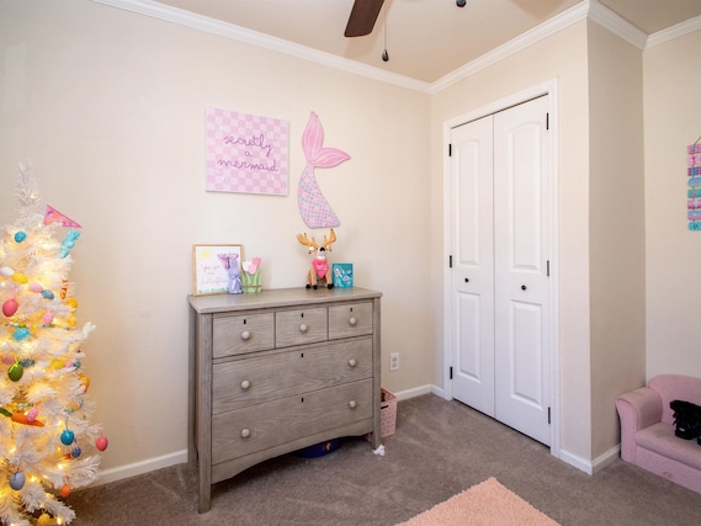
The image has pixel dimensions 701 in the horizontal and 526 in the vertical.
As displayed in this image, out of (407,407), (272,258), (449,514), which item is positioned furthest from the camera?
(407,407)

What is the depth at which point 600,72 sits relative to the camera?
2.00 metres

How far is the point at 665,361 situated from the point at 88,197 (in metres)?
3.45

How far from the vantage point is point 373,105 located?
107 inches

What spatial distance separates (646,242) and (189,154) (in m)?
2.87

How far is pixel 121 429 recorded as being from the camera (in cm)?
197

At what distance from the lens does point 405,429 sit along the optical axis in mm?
2444

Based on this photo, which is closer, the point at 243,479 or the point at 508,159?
the point at 243,479

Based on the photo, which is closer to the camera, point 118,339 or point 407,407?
point 118,339

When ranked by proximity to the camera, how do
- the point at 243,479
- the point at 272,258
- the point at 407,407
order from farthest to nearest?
the point at 407,407, the point at 272,258, the point at 243,479

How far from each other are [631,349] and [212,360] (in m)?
2.43

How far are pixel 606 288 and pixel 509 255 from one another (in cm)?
58

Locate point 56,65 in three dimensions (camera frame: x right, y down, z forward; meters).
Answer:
(-1.44, -0.97, 1.82)

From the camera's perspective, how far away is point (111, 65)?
75.6 inches

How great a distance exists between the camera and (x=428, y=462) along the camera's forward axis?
2.06 meters

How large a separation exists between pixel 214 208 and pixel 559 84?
2149 mm

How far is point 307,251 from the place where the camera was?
246 centimetres

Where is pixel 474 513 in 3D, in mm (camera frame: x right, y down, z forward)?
(577, 1157, 1655)

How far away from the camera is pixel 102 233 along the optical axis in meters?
1.92

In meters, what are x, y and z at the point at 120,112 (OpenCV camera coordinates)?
(-1.21, -0.79, 1.94)

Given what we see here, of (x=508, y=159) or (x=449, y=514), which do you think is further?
(x=508, y=159)

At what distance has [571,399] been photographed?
2037 mm

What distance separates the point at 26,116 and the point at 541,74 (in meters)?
2.77
